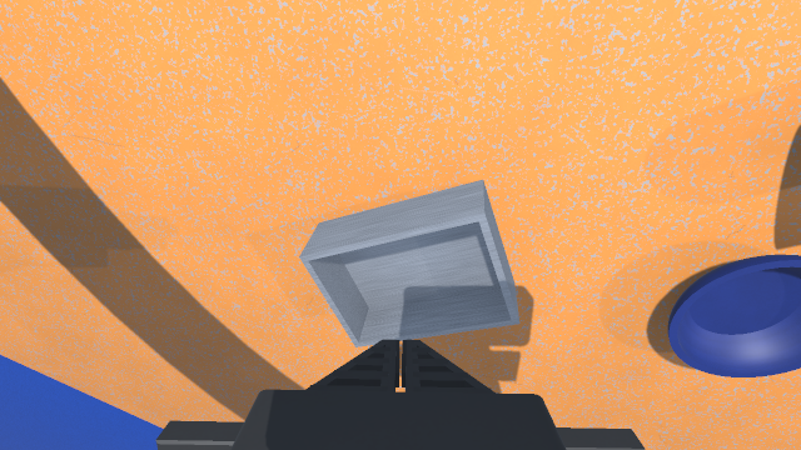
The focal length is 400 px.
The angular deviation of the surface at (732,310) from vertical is 90 degrees.
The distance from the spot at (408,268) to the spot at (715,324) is 18.2 centimeters.
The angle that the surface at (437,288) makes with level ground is 1 degree.
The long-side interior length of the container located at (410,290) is 9.4 centimeters.
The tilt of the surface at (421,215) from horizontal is 90 degrees.
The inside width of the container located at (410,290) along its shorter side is 6.6 centimeters.
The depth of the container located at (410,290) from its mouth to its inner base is 3.0 centimeters.
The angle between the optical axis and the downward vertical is 35 degrees.
